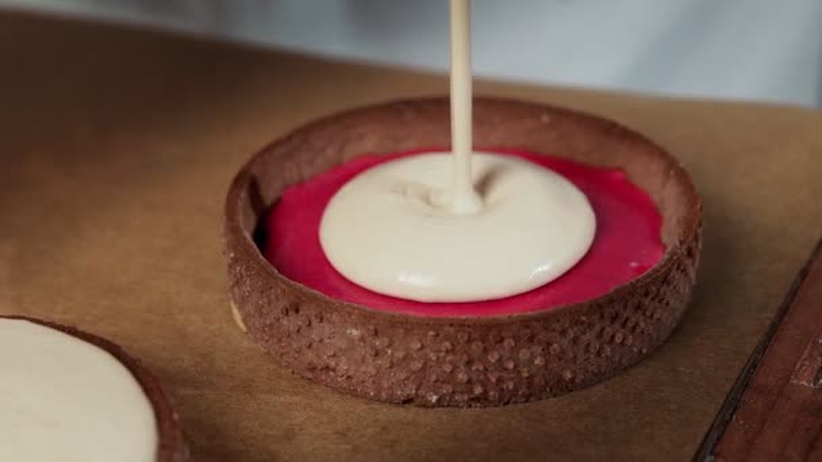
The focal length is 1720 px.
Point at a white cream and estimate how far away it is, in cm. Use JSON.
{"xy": [446, 242], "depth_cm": 29.5}
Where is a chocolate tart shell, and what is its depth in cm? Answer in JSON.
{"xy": [458, 341], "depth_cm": 27.4}
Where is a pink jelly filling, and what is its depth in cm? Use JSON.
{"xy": [580, 283], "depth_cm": 29.6}
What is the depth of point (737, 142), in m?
0.367
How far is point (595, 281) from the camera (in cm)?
29.7
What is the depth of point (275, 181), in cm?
32.8
